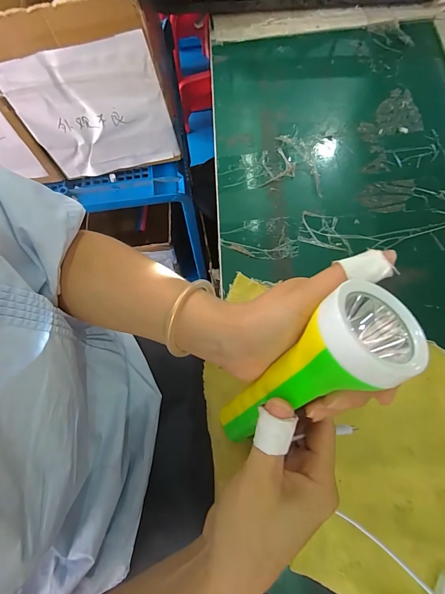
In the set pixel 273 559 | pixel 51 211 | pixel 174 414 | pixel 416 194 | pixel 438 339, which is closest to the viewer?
pixel 273 559

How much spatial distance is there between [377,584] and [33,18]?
634 millimetres

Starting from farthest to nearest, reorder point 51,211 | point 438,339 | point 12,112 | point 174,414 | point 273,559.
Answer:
point 12,112, point 174,414, point 438,339, point 51,211, point 273,559

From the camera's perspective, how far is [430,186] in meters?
0.349

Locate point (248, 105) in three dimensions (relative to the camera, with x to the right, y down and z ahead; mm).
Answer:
(32, -241, 410)

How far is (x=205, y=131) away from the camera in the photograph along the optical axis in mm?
1298

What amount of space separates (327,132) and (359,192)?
0.088 meters

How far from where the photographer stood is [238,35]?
447mm

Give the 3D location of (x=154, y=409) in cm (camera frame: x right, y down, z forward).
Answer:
(-8.0, 13.2, 38.3)

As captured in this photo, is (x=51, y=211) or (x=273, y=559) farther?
(x=51, y=211)

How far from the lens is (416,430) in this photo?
27.0 cm

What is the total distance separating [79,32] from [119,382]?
1.375ft

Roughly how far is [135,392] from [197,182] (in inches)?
27.37

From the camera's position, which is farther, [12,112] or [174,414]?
[12,112]

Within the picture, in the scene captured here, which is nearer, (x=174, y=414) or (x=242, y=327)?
(x=242, y=327)

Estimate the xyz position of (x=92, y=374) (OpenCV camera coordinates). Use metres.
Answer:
(-0.144, 0.085, 0.360)

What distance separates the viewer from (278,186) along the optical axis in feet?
1.193

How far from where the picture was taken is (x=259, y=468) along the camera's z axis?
0.621 feet

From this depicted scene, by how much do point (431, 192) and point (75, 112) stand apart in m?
0.488

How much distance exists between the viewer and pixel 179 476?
1.243 ft

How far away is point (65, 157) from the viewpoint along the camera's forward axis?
0.554 meters

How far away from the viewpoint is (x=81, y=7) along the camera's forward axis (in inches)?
14.49

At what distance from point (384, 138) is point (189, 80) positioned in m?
1.009
